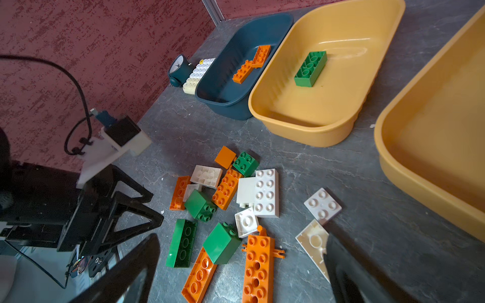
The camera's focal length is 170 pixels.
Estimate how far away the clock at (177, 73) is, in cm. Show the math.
Real size ≈ 9.1 cm
Edge pixels: (170, 83), (188, 60)
Size in pixels = √((188 - 170)² + (83 - 60)²) = 29 px
Distance = focal length × real size / size in pixels = 170 × 9.1 / 29 = 53.3 cm
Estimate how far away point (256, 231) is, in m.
0.236
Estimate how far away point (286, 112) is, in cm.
31.9
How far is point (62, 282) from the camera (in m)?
0.405
